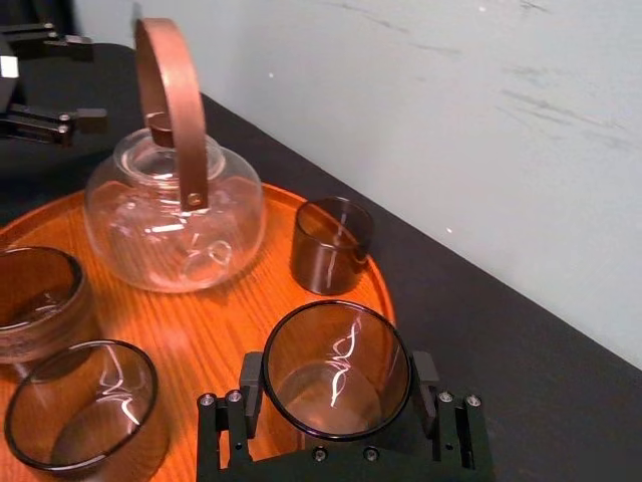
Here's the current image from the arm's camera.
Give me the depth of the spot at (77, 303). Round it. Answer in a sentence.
It's roughly 0.24 metres from the lens.
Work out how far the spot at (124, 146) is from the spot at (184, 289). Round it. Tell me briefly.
approx 0.12 metres
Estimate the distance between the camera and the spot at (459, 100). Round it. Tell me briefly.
Looks like 0.35 metres.
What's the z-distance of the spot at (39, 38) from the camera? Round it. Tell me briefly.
0.30 metres.
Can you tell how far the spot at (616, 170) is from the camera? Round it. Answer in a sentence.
The camera is 0.29 metres from the spot at (616, 170).
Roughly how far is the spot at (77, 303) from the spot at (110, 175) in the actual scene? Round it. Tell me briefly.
0.10 metres
